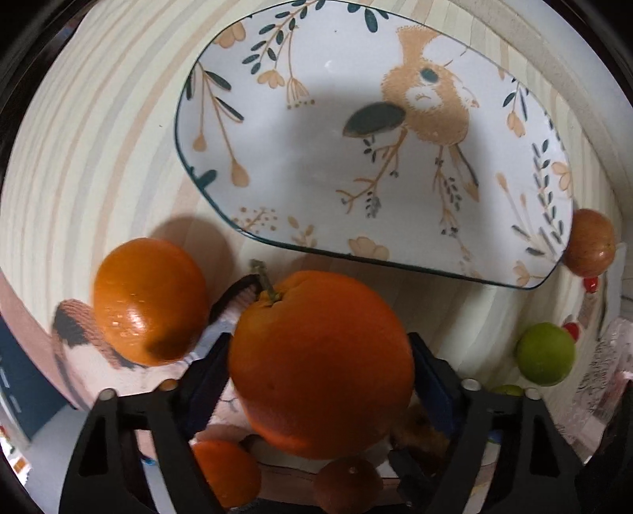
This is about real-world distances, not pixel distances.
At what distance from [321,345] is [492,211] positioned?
0.10 metres

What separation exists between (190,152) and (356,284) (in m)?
0.09

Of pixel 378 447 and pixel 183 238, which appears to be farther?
pixel 378 447

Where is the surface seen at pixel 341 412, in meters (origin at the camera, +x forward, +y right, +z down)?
(0.067, 0.007, 0.045)

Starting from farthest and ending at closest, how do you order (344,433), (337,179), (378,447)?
(378,447), (337,179), (344,433)

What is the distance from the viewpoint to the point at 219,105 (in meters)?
0.08

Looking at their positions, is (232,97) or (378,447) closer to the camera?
(232,97)

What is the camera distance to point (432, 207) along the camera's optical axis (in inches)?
3.70

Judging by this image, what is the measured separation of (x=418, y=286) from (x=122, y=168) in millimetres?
161

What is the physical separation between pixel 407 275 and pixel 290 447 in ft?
0.28

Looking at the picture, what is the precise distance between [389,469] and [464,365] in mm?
98

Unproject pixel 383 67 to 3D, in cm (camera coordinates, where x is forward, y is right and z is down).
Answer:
(8.2, 3.0, -9.4)

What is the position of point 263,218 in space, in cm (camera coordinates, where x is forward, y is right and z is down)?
(8.8, -2.1, -1.9)

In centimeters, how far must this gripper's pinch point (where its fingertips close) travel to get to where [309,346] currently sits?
6.0

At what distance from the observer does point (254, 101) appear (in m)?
0.08

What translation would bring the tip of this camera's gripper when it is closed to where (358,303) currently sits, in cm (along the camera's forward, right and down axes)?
(-4.9, 1.4, -2.3)

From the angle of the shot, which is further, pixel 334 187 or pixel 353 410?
pixel 334 187

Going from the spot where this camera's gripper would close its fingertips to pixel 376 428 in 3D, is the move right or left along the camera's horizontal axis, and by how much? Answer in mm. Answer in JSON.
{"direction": "right", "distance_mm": 20}

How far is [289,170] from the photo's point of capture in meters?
0.09

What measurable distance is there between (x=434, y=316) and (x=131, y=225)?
0.16 m

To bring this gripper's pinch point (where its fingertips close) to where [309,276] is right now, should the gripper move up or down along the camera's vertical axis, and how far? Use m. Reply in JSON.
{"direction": "up", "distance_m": 0.032}

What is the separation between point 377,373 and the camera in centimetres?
7.2

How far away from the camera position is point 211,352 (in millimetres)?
88

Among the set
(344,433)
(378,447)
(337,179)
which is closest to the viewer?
(344,433)

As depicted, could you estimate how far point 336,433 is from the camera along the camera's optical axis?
0.07 m

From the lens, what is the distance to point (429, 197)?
9.3 cm

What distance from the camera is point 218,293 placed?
0.10 meters
